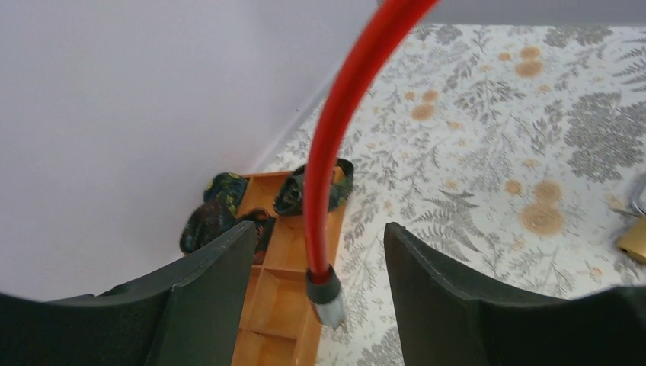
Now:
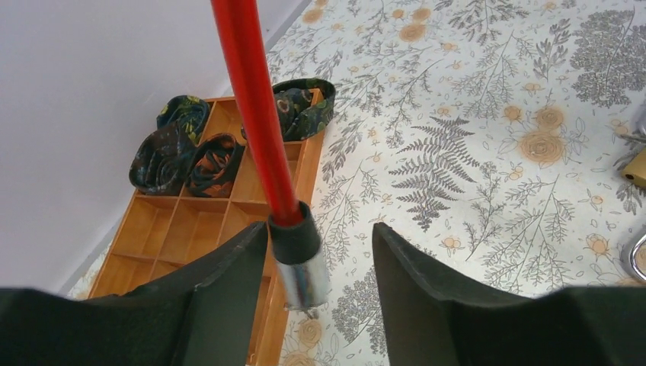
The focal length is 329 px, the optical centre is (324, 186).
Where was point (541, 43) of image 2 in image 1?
[537, 122]
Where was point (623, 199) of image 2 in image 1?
[621, 271]
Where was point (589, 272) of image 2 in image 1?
hidden
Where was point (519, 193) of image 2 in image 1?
[521, 263]
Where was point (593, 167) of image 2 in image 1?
[590, 239]
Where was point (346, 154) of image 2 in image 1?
[365, 224]
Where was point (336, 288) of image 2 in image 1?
[355, 350]
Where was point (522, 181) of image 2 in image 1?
[524, 251]
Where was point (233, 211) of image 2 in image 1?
[266, 276]
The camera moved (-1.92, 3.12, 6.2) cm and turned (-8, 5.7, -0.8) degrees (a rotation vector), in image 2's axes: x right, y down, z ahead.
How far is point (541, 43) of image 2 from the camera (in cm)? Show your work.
In image 1: (537, 122)
Lens distortion: small
With the camera's turn undone = (537, 122) rotated by (8, -5.7, 0.8) degrees = (501, 81)
Shift in x = 501 - 541 = -40 px
Pixels from centre = 501 - 324 = 177 px
Depth = (focal length * move right - pixels from centre * move ahead) / shift = (329 * (-1.92) - 177 * 6.2) / (-40) = (-631.68 - 1097.4) / (-40) = -1729.08 / (-40) = 43.2 cm
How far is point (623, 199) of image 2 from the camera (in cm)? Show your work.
In image 1: (621, 271)
Lens distortion: small
With the camera's turn undone = (621, 271) rotated by (8, -5.7, 0.8) degrees = (559, 222)
Shift in x = 559 - 623 = -64 px
Pixels from centre = 559 - 324 = 235 px
Depth = (focal length * move right - pixels from centre * move ahead) / shift = (329 * (-1.92) - 235 * 6.2) / (-64) = (-631.68 - 1457) / (-64) = -2088.68 / (-64) = 32.6 cm
